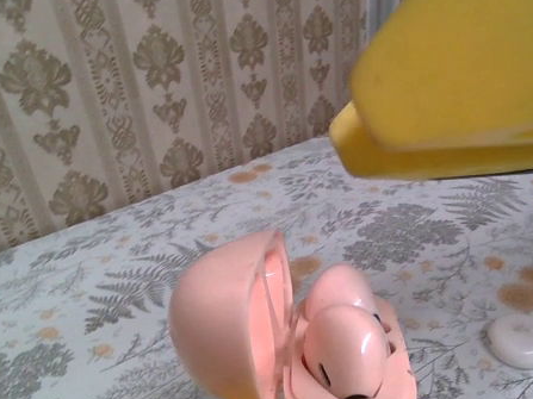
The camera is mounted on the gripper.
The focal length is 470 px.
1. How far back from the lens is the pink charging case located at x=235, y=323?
Approximately 2.4 in.
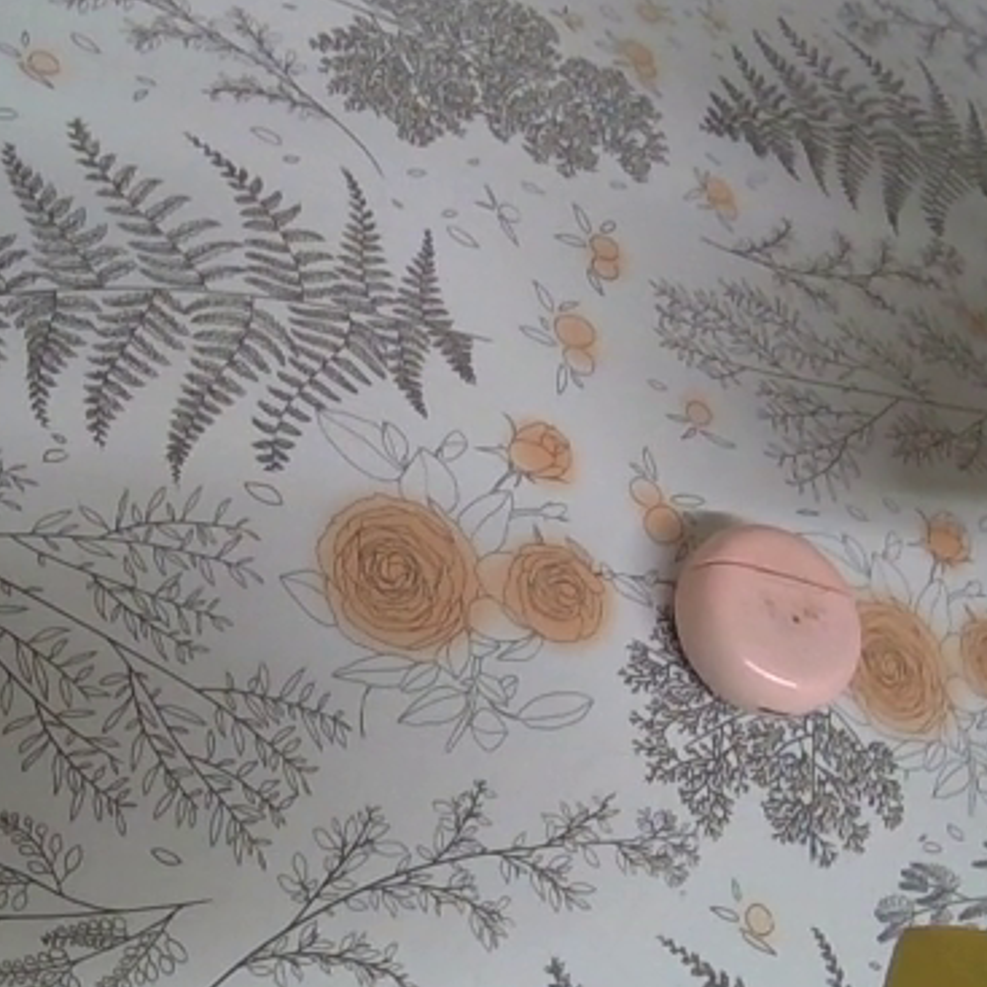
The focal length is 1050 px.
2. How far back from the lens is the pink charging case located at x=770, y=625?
Approximately 9.9 in.
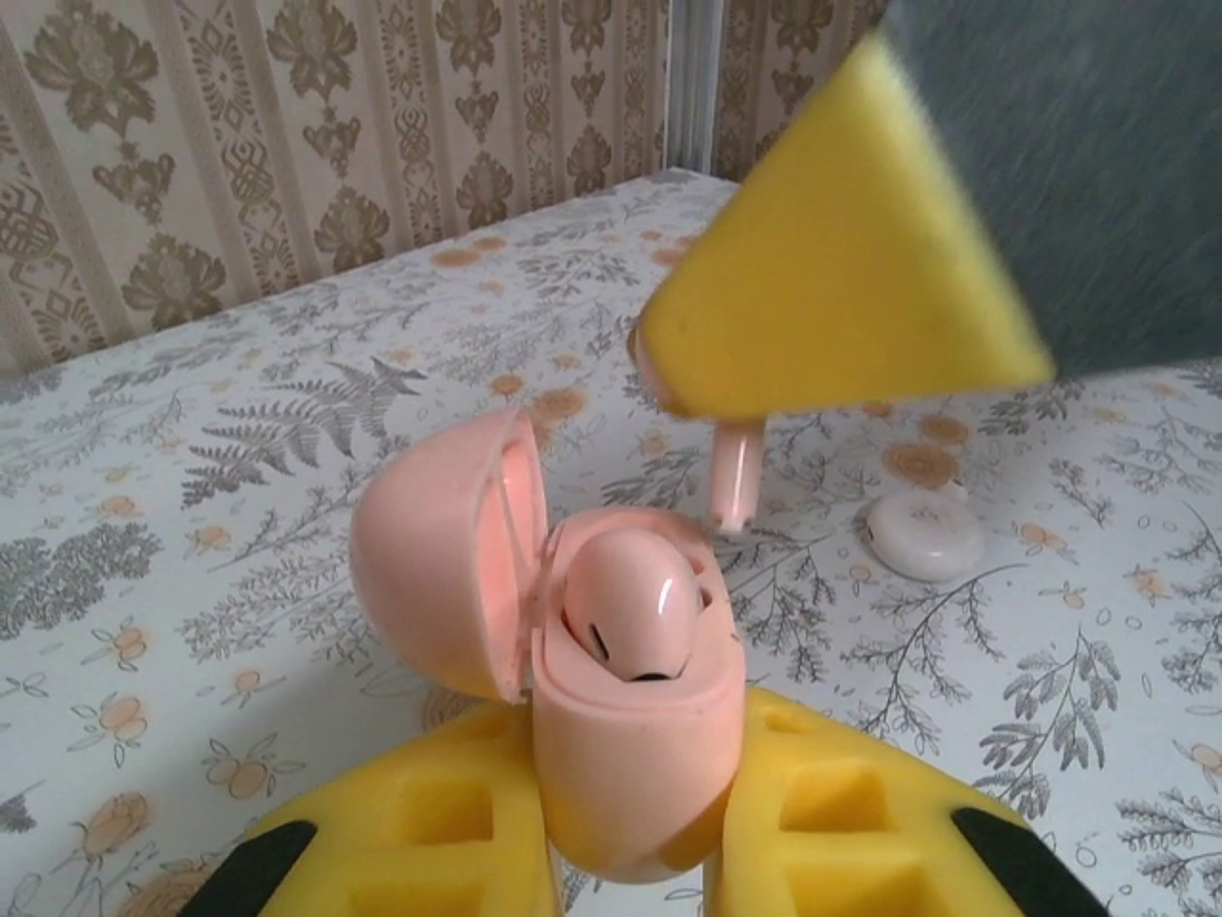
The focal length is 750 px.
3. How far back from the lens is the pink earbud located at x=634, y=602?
Approximately 2.6 in.
